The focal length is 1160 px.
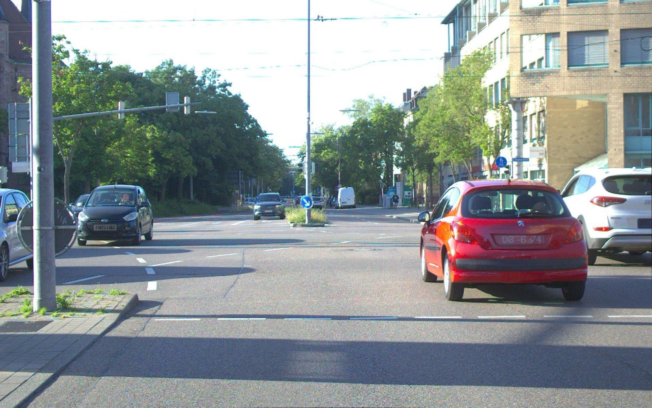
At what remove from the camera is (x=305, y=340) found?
36.3 ft

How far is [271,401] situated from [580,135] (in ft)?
229

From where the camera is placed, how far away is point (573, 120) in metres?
75.4

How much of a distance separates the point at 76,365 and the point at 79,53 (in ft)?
233

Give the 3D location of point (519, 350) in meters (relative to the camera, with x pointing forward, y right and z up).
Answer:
(10.44, 1.76, -1.34)

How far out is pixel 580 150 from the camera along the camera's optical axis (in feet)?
247

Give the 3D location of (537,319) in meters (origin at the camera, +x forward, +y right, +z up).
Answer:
(12.57, 2.30, -1.28)

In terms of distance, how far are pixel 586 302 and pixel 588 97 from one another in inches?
2193

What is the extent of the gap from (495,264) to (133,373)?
16.8 feet

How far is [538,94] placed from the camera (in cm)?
6561

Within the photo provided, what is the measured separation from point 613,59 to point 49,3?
5492cm

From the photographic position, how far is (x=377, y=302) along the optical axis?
46.7 ft

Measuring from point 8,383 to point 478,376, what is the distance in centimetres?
357

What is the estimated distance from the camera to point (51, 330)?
461 inches

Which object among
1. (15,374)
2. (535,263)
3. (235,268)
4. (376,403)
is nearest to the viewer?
(376,403)

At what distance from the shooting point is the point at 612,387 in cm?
857

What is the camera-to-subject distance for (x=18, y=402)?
8.00 m

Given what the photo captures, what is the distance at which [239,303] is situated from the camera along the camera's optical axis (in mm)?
14330

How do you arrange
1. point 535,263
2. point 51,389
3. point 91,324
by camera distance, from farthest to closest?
point 535,263
point 91,324
point 51,389

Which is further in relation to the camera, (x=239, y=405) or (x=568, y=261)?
(x=568, y=261)

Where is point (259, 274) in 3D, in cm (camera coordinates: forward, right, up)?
(1871, -103, -119)
